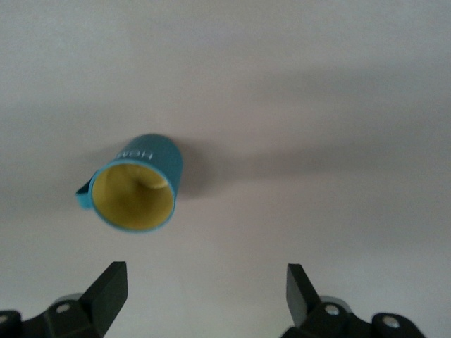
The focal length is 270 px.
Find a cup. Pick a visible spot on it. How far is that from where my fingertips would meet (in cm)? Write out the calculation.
Where the fingertips would meet: pixel (209, 269), depth ≈ 16.4 cm
Cup: pixel (138, 191), depth ≈ 34.9 cm
Ahead = object depth − fingertip depth = 34.9 − 16.4 = 18.5 cm
Right of the fingertips ≈ -10.3 cm
Down from the fingertips ≈ -3.3 cm
Total distance = √(ahead² + right² + down²) = √(18.5² + (-10.3)² + (-3.3)²) = 21.4 cm
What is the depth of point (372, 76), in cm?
31.3
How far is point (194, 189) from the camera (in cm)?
36.6
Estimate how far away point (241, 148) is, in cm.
34.3
